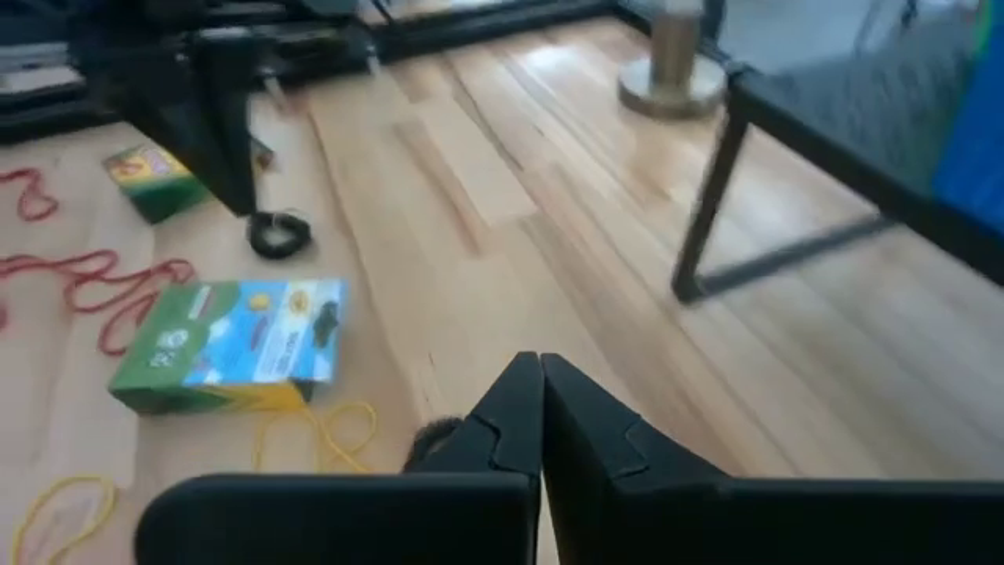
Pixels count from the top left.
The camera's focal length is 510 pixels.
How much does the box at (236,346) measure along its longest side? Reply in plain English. Around 0.112 meters, longest side.
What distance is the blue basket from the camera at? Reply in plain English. I'd say 0.145 meters.
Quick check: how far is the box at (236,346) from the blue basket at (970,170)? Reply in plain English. I get 0.311 meters.
